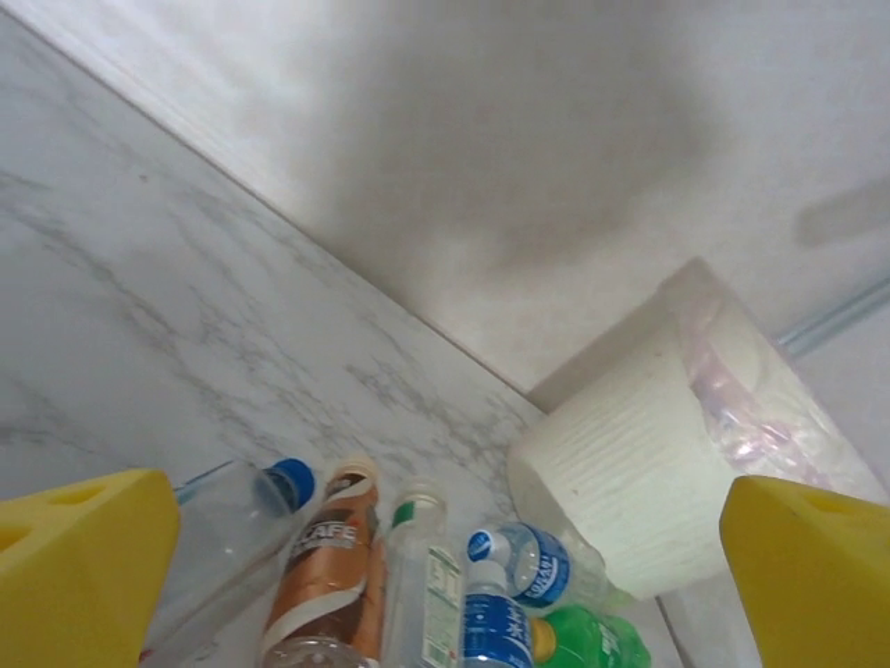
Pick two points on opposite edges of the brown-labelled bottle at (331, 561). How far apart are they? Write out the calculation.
Physical span ≈ 5.2 cm
Endpoints: (288, 560), (384, 564)
Apparent span = √((384 − 288)² + (564 − 560)²) = 96 px
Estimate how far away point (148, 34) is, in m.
0.464
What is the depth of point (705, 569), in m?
0.532
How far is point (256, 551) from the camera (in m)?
0.273
